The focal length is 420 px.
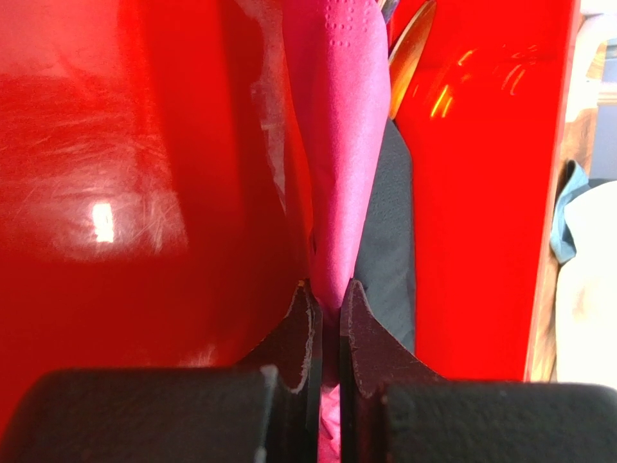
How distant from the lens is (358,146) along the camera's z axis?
0.349 ft

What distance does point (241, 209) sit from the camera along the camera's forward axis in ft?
0.456

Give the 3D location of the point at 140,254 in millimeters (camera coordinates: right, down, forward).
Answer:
(-46, 6, 117)

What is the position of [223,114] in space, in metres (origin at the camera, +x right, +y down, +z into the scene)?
(-0.026, -0.036, 0.129)

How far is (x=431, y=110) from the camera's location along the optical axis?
18.6 centimetres

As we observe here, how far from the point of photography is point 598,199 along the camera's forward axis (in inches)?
21.72

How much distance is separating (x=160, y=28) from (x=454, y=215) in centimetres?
13.6

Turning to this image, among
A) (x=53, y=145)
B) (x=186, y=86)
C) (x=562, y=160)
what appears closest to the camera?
(x=53, y=145)

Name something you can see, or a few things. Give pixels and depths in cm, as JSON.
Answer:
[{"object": "paper napkin", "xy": [343, 145], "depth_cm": 10.5}]

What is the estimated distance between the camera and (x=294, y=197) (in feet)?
0.508

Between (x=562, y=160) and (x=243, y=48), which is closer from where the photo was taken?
(x=243, y=48)

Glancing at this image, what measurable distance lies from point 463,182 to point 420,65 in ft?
0.186

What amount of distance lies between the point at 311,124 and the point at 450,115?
9.9cm

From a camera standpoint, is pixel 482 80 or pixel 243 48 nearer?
pixel 243 48

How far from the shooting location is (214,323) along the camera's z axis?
0.138 m

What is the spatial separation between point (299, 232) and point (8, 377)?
9.5 cm

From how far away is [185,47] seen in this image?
0.117 m

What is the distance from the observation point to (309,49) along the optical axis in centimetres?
10.1
